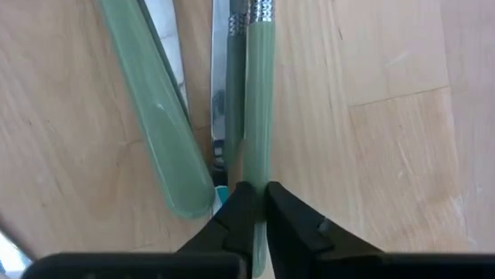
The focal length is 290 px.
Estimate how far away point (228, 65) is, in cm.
9.3
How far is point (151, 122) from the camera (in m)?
0.088
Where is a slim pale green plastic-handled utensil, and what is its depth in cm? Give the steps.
Position in the image: (179, 167)
Edges: (134, 104), (174, 89)
Size in the image = √((174 − 134)² + (104 − 89)²) = 43 px
Actual size ≈ 1.3 cm
Depth = focal length × actual size / size in the image = 290 × 1.3 / 43 = 8.8 cm
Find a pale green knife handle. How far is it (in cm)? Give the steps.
Position in the image: (237, 40)
Edges: (233, 167), (237, 35)
Size in the image = √((237 − 233)² + (167 − 35)²) = 132 px
Actual size ≈ 4.3 cm
Depth = focal length × actual size / size in the image = 290 × 4.3 / 132 = 9.4 cm
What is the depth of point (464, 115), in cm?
10.4
